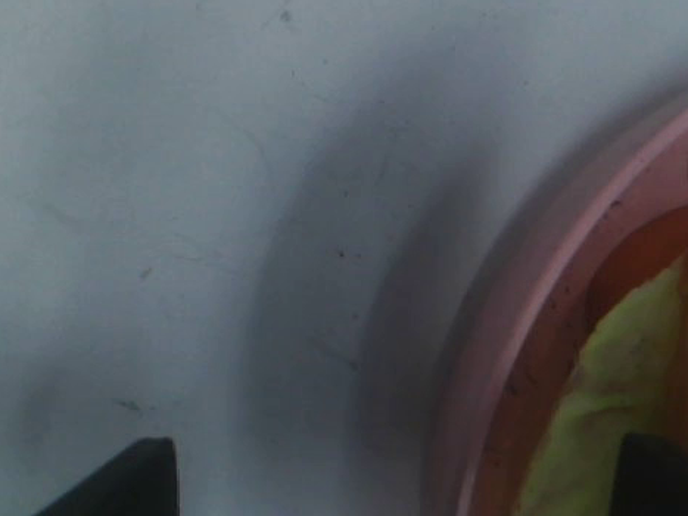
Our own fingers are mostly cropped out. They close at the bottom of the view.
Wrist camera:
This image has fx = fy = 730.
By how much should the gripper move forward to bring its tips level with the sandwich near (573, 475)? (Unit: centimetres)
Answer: 3.3 centimetres
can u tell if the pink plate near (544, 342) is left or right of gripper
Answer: right
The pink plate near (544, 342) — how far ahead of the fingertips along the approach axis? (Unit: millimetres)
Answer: 43 millimetres
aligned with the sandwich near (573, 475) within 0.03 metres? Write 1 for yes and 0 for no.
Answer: 0
